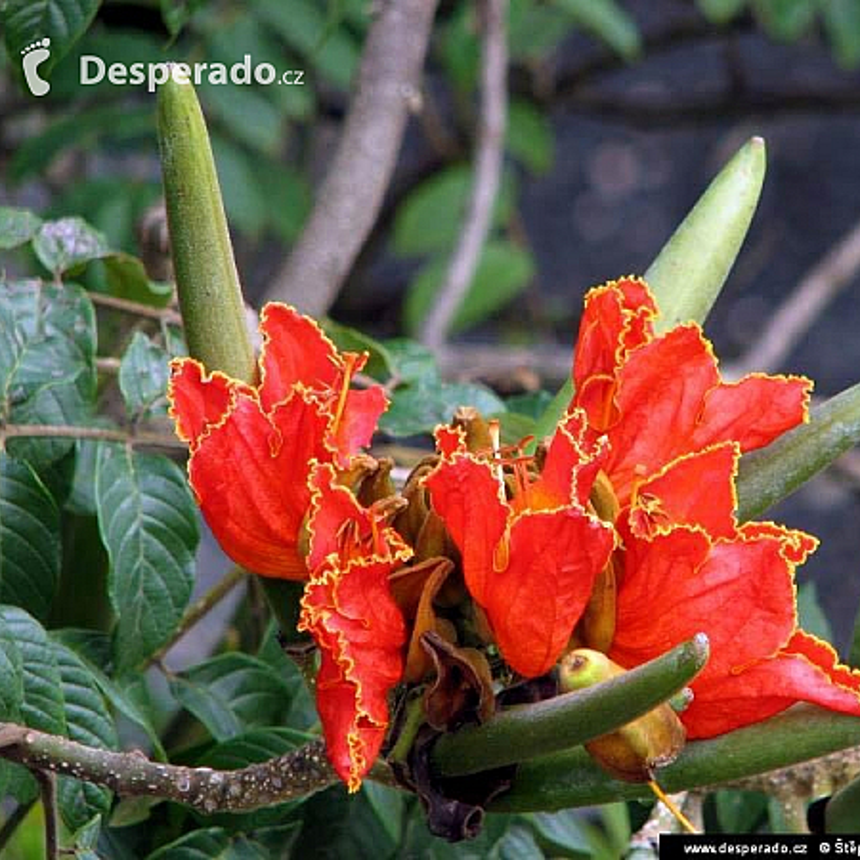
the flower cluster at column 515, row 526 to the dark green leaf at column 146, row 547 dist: 24.5 centimeters
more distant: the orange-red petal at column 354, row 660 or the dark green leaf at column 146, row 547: the dark green leaf
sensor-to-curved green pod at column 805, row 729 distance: 72.4 centimeters
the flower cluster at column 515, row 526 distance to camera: 70.5 centimeters
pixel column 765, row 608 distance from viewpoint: 71.9 centimeters
